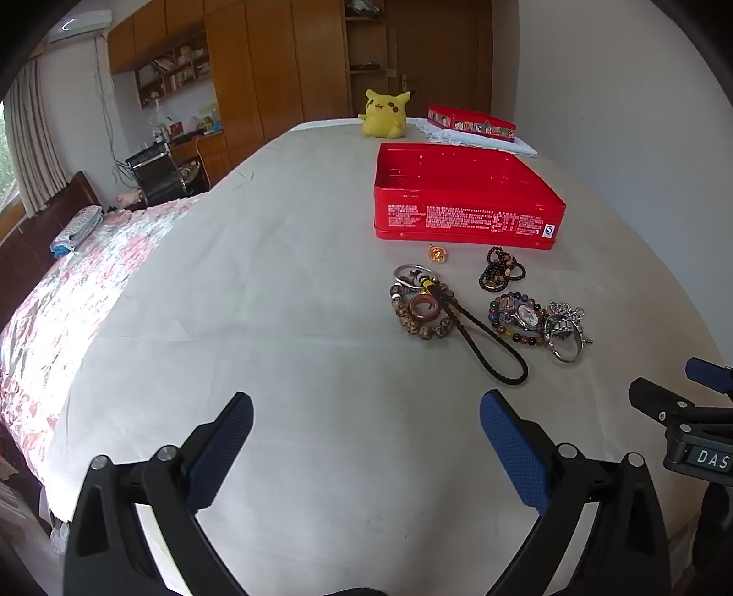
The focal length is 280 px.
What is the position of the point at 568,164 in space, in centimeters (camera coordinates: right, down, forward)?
(117.3, -85.8, 115.1)

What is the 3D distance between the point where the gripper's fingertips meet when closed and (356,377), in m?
0.08

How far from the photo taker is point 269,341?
0.773 ft

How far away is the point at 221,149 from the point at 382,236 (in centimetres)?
246.0

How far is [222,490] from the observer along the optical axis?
14.7cm

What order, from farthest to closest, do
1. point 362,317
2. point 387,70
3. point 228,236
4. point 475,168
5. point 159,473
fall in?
point 387,70
point 475,168
point 228,236
point 362,317
point 159,473

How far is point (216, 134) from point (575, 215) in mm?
2599

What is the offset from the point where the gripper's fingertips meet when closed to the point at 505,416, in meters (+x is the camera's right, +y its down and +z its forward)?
(0.048, 0.001, -0.047)

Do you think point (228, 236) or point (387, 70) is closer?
point (228, 236)

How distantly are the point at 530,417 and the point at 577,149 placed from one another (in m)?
1.67

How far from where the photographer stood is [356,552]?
0.12 meters

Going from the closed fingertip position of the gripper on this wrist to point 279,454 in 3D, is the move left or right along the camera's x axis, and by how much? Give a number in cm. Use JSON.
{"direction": "left", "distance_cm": 6.0}

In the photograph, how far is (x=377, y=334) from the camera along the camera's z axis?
0.775 ft

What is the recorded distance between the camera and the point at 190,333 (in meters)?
0.25

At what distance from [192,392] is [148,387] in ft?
0.19

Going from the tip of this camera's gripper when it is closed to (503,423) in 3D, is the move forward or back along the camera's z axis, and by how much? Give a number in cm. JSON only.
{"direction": "back", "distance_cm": 4.6}

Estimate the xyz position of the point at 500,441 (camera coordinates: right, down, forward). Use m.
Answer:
(0.047, 0.046, 0.084)

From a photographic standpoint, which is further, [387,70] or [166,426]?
[387,70]

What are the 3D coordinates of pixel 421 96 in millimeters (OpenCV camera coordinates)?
(517, -2060, 2067)

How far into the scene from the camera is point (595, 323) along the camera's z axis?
0.747 feet

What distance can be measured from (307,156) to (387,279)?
0.52 metres

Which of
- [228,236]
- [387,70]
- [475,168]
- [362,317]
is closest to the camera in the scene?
[362,317]

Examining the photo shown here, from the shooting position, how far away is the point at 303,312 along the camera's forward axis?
257 mm

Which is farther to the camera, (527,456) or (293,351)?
(293,351)

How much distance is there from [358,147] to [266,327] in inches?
23.37

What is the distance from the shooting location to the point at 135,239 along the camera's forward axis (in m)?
1.15

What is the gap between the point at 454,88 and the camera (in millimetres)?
1970
